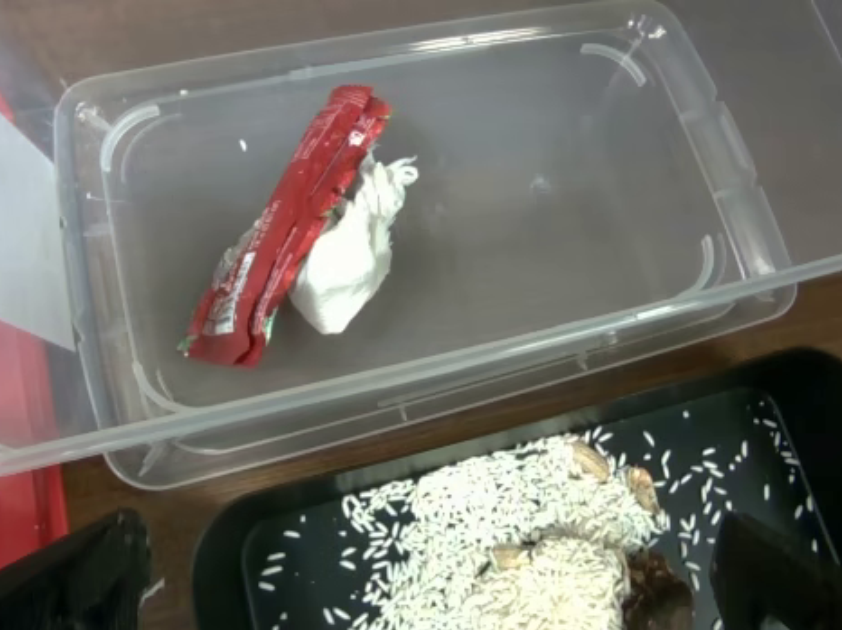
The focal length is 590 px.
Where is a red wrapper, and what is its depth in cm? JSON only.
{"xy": [257, 271], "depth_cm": 21.3}
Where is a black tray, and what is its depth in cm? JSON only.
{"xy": [790, 398], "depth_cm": 26.2}
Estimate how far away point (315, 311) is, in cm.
22.5
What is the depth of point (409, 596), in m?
0.228
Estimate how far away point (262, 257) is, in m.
0.215
